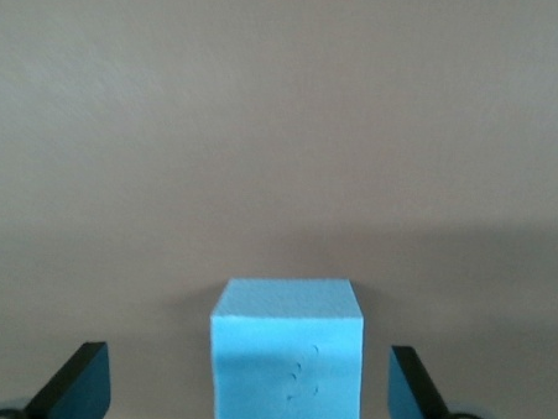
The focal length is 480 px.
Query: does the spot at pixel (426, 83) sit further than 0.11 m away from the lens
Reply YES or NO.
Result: YES.
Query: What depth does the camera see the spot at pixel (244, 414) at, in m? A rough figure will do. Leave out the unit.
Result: 0.19
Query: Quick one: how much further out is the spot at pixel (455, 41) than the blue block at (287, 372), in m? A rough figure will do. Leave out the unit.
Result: 0.04
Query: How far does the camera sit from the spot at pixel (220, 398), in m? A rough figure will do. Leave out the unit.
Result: 0.19
